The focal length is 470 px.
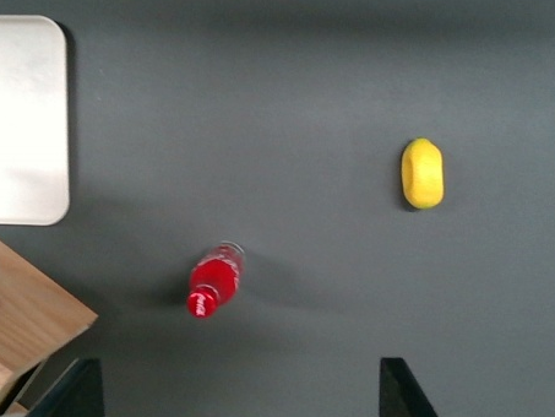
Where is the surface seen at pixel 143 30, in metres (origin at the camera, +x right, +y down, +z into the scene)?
(-0.171, -0.228, 0.596)

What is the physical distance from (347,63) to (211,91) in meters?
0.176

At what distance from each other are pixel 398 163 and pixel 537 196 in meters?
0.184

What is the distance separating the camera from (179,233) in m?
0.625

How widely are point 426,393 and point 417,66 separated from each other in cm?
43.2

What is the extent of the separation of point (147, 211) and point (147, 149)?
0.270ft

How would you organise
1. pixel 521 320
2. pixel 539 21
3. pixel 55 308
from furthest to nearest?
pixel 521 320 > pixel 539 21 > pixel 55 308

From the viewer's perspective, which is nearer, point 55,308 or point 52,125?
point 55,308

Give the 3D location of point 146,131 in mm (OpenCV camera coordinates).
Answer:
(-171, -100, 610)

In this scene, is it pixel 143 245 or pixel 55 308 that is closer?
pixel 55 308

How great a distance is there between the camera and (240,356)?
25.29 inches

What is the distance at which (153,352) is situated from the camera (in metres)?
0.644

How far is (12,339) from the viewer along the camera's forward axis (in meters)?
0.354

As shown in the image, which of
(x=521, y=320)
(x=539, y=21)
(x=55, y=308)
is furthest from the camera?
(x=521, y=320)

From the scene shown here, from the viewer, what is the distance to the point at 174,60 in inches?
23.60

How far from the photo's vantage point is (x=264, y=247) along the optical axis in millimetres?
625

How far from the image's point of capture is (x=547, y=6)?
58.7 centimetres

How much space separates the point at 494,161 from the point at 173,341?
48.6 centimetres

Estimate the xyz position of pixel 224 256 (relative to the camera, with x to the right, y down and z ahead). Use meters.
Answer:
(-0.062, 0.056, 0.552)

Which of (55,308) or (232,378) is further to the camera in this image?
(232,378)

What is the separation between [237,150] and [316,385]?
33.6 centimetres

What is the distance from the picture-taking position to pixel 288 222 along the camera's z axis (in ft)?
2.038

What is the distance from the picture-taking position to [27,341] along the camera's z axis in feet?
1.195
